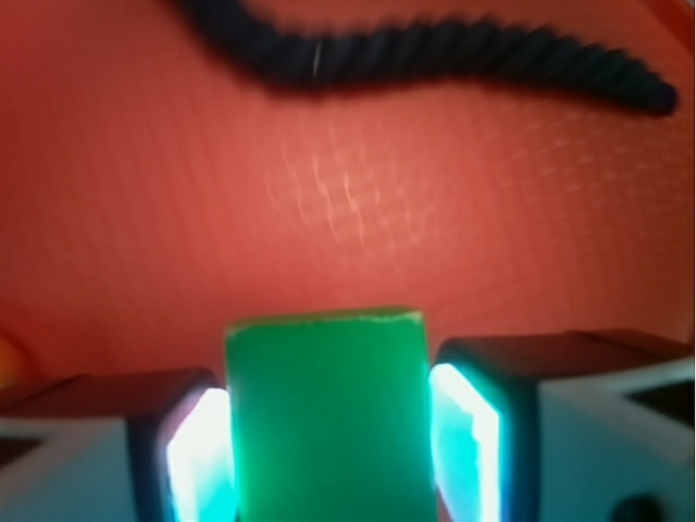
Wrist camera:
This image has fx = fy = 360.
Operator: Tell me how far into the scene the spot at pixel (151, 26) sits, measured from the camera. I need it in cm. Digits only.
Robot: 10.9
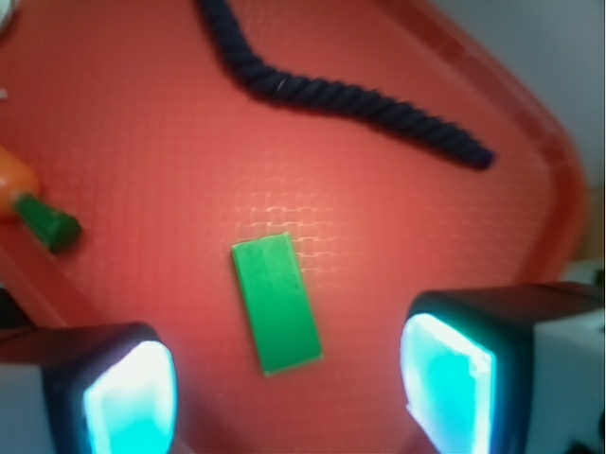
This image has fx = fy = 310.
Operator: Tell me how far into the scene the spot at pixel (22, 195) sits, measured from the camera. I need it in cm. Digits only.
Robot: 13.3
